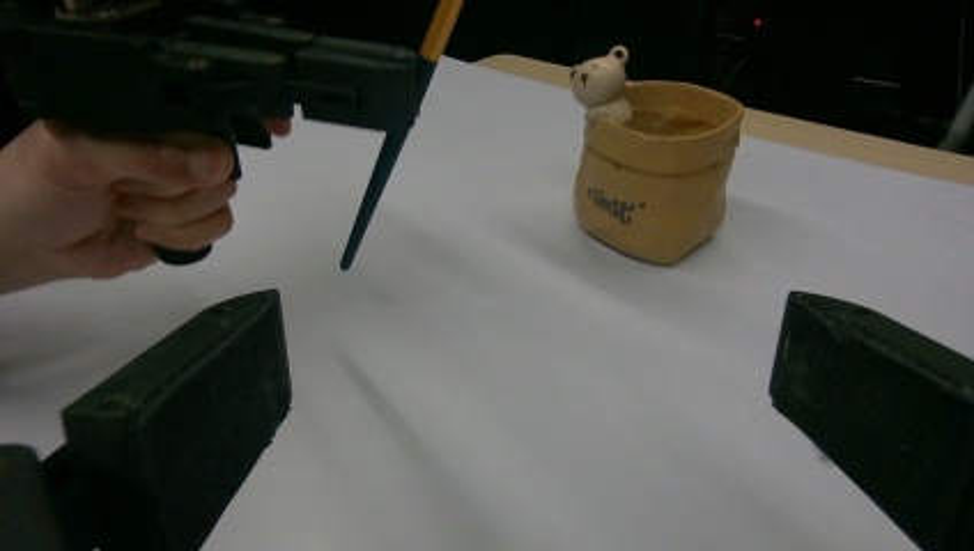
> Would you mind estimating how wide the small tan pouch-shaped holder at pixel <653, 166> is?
About 0.074 meters, judging by the image.
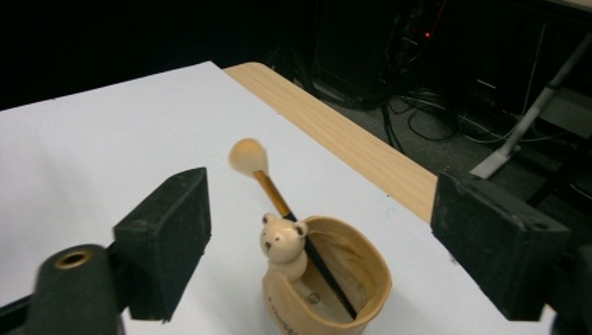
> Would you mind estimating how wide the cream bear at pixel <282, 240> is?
About 0.025 meters, judging by the image.
